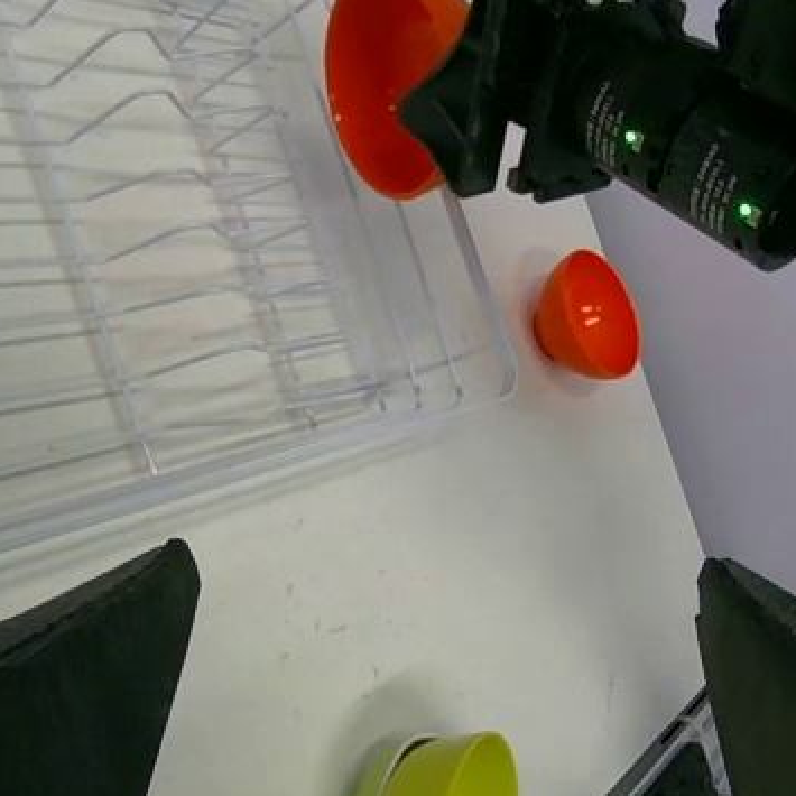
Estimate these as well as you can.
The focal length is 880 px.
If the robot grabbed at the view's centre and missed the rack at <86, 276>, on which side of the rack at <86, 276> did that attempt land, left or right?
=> Right
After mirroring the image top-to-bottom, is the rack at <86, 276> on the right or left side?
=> Left
